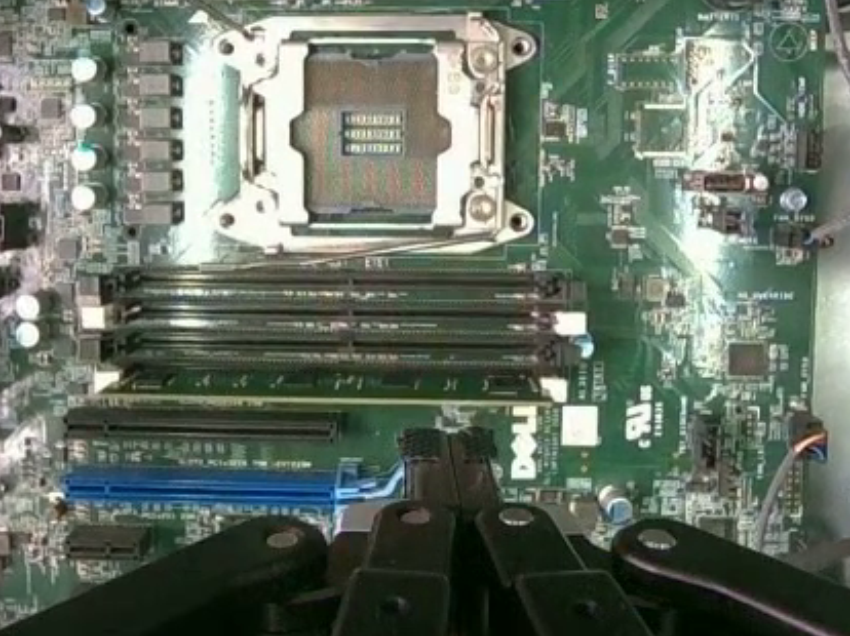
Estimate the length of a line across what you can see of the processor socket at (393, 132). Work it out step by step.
Real size ≈ 8.4 cm
Opposite edges: (240, 135), (503, 131)
Apparent size = √((503 − 240)² + (135 − 131)²) = 263 px
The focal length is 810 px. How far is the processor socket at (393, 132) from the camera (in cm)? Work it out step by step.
Distance from the camera = focal length × real size / apparent size = 810 × 8.4 / 263 = 25.9 cm
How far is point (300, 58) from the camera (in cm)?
25.7
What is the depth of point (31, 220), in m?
0.269
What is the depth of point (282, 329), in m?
0.266
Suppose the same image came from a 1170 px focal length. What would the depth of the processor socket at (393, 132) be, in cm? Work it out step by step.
Distance from the camera = focal length × real size / apparent size = 1170 × 8.4 / 263 = 37.4 cm
